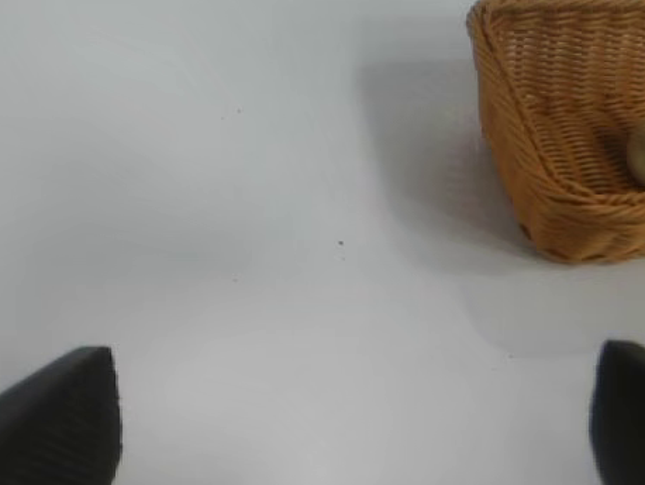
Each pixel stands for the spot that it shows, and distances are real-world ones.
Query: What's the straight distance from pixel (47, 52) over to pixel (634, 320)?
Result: 17.7 inches
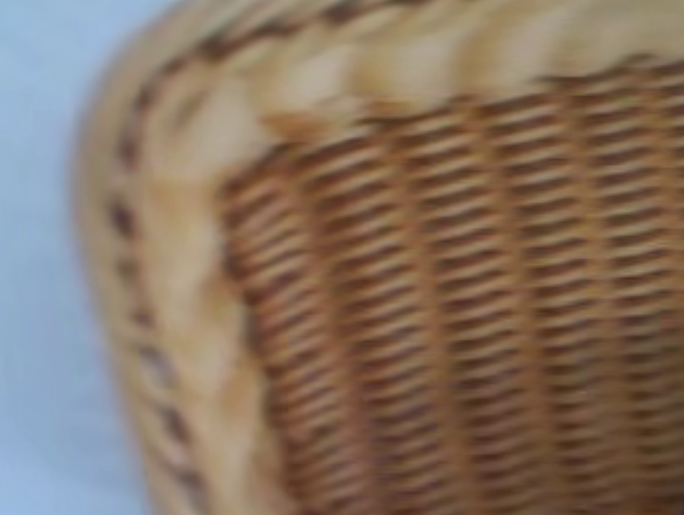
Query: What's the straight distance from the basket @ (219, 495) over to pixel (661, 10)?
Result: 4.6 inches
